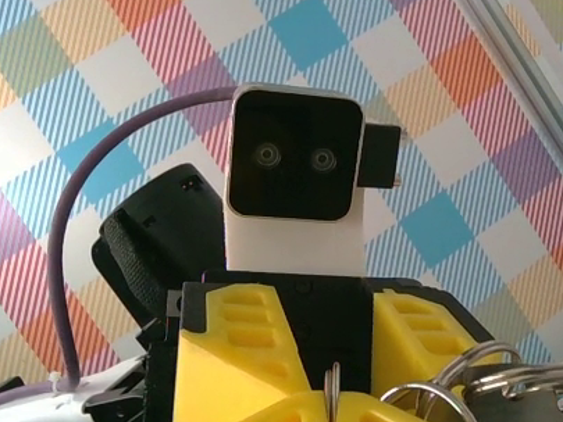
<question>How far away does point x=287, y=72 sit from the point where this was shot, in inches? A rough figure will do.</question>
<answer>Estimated at 31 in.</answer>
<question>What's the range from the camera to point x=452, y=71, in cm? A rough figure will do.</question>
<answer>It's 82 cm away.</answer>
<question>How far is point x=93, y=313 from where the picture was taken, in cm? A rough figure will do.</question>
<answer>Roughly 77 cm.</answer>
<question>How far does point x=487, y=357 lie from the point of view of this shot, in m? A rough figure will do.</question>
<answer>It's 0.12 m away.</answer>
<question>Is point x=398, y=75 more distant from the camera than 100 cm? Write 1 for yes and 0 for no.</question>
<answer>0</answer>
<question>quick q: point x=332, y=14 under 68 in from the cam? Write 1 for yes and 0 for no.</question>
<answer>1</answer>
